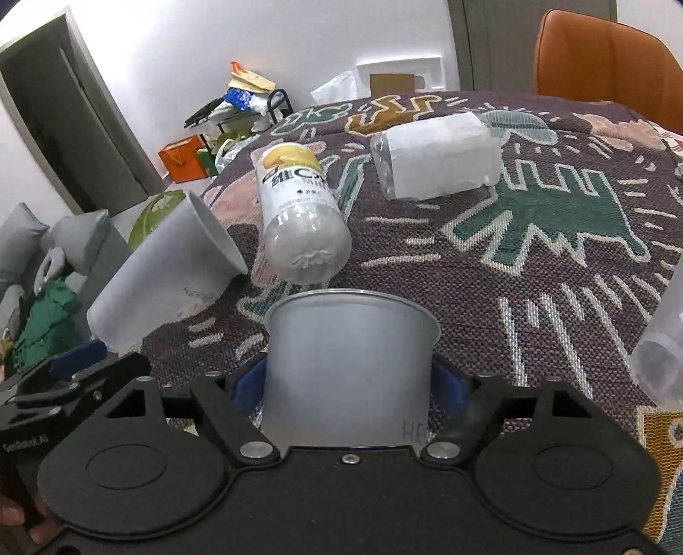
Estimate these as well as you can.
Query: is the white-wrapped bottle at (x=307, y=238) thinner than 9 cm across
Answer yes or no.
Result: yes
Query: How far off is the frosted cup at (x=349, y=355) from whoever took this picture? [centimeters] A rough figure will do. Tell me briefly.
Result: Estimated at 11 cm.
Query: The patterned woven cloth at (x=544, y=272) and the frosted cup at (x=349, y=355): distance? [centimeters] A rough figure will do. Answer in a sentence.
Result: It's about 16 cm.
